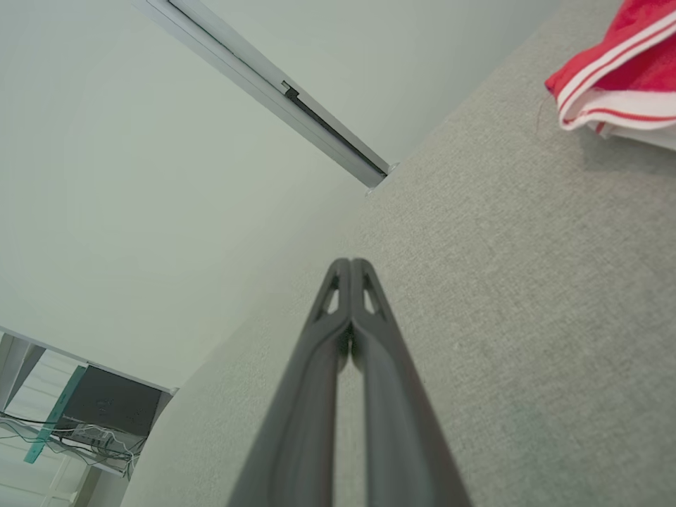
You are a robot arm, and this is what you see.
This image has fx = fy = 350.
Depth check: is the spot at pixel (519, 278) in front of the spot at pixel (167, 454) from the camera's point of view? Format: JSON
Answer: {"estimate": true}
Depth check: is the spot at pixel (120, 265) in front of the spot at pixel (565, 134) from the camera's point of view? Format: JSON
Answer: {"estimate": false}
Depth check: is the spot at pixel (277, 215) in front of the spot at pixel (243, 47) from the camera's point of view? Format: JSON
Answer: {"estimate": false}
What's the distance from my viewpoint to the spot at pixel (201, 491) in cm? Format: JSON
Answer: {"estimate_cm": 33.7}
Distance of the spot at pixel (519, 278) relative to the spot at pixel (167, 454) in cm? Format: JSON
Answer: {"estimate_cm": 52.0}
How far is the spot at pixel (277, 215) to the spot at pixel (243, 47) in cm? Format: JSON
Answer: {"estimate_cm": 32.0}
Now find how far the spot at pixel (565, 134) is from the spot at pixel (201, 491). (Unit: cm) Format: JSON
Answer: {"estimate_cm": 43.2}
